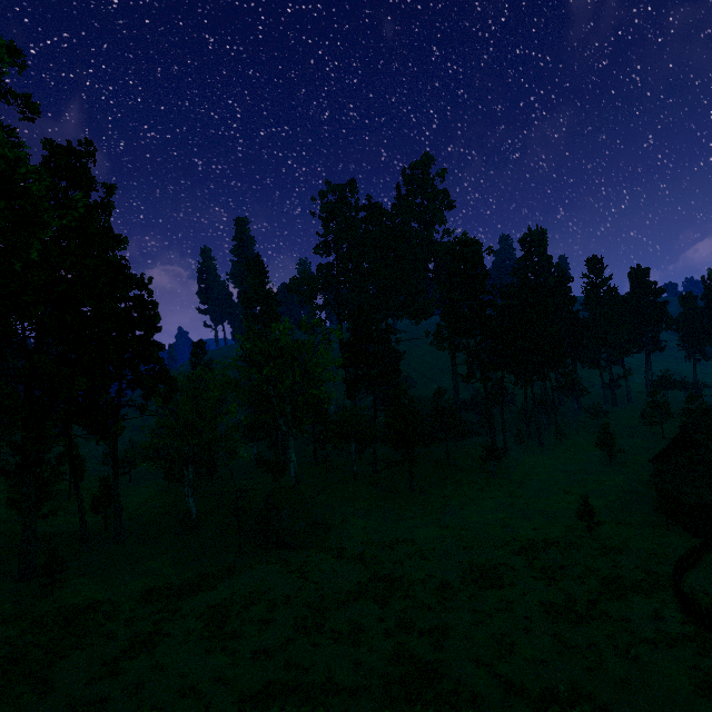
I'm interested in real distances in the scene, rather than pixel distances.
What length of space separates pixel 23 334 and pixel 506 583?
2995 inches

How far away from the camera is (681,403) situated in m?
75.7

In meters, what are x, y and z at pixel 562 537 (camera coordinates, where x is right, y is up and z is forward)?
(18.89, -16.65, 32.59)

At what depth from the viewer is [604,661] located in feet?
59.9

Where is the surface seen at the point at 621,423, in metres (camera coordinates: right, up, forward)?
(51.75, -13.13, 69.44)

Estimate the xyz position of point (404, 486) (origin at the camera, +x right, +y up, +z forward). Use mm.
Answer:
(6525, -17625, 48000)

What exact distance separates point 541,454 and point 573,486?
1648 centimetres

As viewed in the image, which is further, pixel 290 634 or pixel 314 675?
pixel 290 634

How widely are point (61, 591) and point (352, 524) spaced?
2586 centimetres

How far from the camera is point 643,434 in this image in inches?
2530

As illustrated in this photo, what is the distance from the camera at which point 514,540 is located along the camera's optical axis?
3312 centimetres

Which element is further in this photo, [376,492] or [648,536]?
[376,492]

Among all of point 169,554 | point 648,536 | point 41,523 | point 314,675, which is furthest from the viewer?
point 41,523

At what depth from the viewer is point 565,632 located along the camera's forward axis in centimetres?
2084

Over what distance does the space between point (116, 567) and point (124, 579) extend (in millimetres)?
2585

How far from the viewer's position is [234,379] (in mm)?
36500

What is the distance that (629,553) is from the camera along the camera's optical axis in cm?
2877

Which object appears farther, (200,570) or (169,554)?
(169,554)

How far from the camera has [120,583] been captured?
3122 centimetres

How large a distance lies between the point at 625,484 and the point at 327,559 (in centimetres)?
3642

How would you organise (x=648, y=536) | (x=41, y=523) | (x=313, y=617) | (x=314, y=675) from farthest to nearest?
(x=41, y=523), (x=648, y=536), (x=313, y=617), (x=314, y=675)

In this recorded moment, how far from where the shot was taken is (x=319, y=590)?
27.0 meters

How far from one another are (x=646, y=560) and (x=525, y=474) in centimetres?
2351
